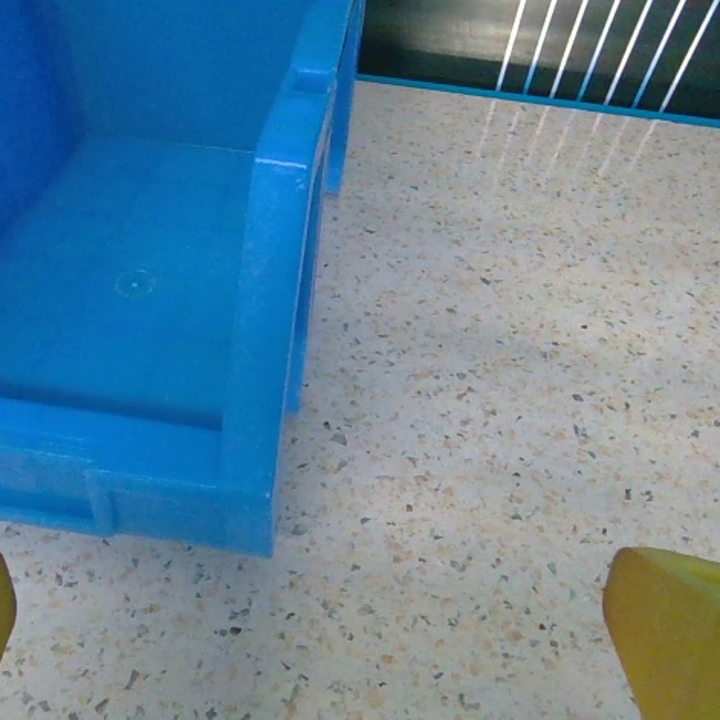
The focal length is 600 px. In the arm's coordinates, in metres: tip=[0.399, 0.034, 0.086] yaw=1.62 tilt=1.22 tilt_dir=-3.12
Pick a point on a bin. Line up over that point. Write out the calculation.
Bin: at (268, 292)
Going straight down, the gripper lands at: (287, 707)
Offset right in the image ≈ -0.008 m
Offset up in the image ≈ 0.047 m
Image right, in the arm's axes = (cos(yaw), sin(yaw)) = (cos(1.62), sin(1.62)) = (-0.049, 0.999)
Image up, in the arm's axes = (-sin(yaw), cos(yaw)) = (-0.999, -0.049)
Move = offset right · image right + offset up · image up = -0.008 · (-0.049, 0.999) + 0.047 · (-0.999, -0.049) = (-0.047, -0.010) m
Goal = tip + move = (0.399, 0.034) + (-0.047, -0.010) = (0.352, 0.024) m
Distance to move = √((-0.047)² + (-0.010)²) = 0.048 m
Lined up before moving (within 0.02 m)? 0.048 ≥ 0.02, so no
